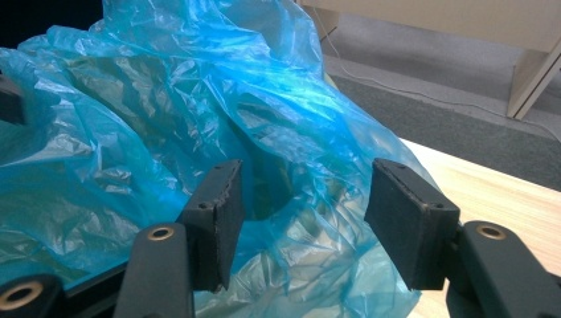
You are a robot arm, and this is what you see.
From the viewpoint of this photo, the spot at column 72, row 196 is 115 mm away.
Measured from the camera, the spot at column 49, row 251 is 110 mm away.
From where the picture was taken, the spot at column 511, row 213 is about 332 mm away.
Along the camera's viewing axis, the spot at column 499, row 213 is 332 mm out.
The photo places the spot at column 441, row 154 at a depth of 397 mm.
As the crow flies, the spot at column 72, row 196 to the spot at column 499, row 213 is 406 mm.
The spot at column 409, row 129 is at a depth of 1344 mm.
